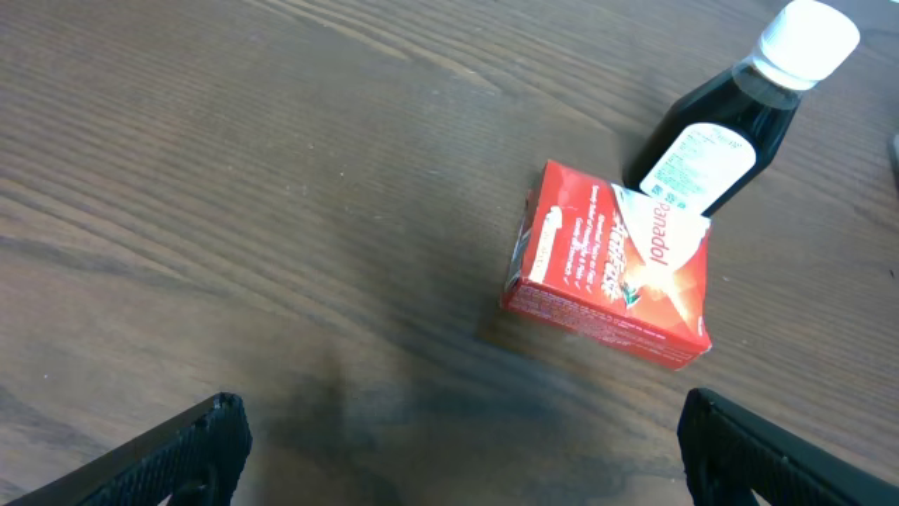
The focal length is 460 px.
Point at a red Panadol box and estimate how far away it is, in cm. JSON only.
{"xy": [607, 271], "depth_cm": 19.5}
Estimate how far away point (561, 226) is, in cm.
20.2
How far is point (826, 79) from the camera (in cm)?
36.9
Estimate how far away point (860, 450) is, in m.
0.21
